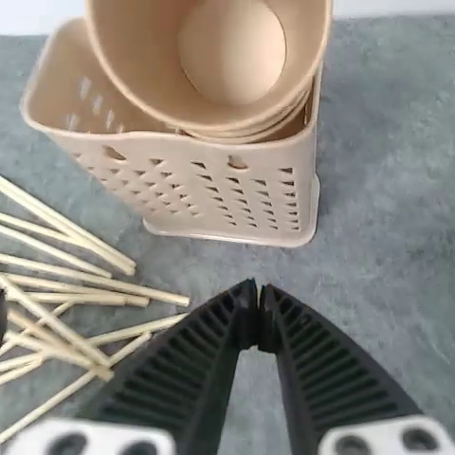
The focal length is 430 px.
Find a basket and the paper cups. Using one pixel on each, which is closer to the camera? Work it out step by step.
Basket: pixel (225, 189), depth ≈ 24.8 cm
Paper cups: pixel (230, 46), depth ≈ 20.9 cm
Compare the depths: 20.9 < 24.8
Closer to the camera: paper cups
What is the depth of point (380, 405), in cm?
8.4
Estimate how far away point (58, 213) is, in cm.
37.0
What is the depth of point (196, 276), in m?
0.340
